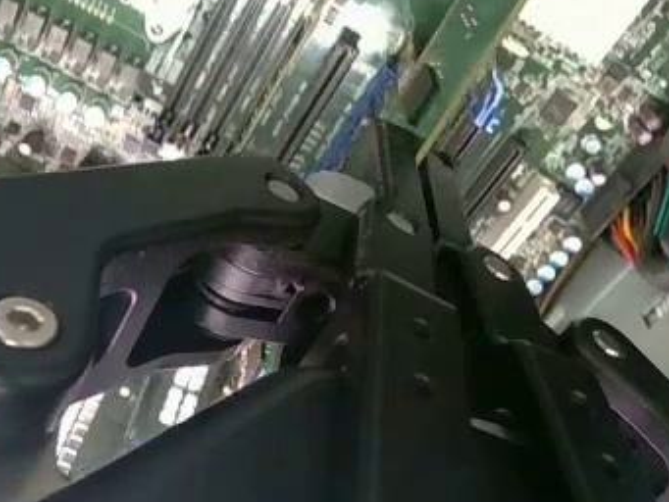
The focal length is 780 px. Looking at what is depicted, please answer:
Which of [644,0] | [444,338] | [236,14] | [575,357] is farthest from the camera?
[236,14]

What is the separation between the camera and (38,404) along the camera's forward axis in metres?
0.07

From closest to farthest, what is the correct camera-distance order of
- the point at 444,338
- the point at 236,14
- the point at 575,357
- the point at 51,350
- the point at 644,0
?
the point at 51,350
the point at 444,338
the point at 575,357
the point at 644,0
the point at 236,14

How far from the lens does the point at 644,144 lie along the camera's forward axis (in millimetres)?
309

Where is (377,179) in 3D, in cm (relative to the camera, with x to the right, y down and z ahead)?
(0.8, -1.3, 13.8)

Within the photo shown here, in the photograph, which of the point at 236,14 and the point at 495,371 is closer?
the point at 495,371

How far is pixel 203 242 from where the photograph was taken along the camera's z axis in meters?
0.10

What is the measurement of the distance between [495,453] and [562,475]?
1.0cm

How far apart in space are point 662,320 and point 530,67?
0.357 feet

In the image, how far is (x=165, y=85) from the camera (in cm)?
31.8

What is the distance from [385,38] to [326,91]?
0.03m

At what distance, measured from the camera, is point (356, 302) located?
0.10m

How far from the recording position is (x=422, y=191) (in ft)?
0.48

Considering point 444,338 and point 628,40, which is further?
point 628,40

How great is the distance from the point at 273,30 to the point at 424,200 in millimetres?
179

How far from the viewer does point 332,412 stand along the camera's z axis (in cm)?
8.4

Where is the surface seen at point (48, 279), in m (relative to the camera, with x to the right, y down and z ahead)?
(-0.028, 0.003, 0.078)

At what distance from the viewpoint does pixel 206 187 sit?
0.10 meters

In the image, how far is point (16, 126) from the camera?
33.4 centimetres

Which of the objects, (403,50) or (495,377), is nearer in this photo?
(495,377)

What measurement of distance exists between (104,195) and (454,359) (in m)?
0.05

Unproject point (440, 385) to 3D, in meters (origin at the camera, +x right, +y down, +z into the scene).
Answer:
(0.012, 0.015, 0.086)
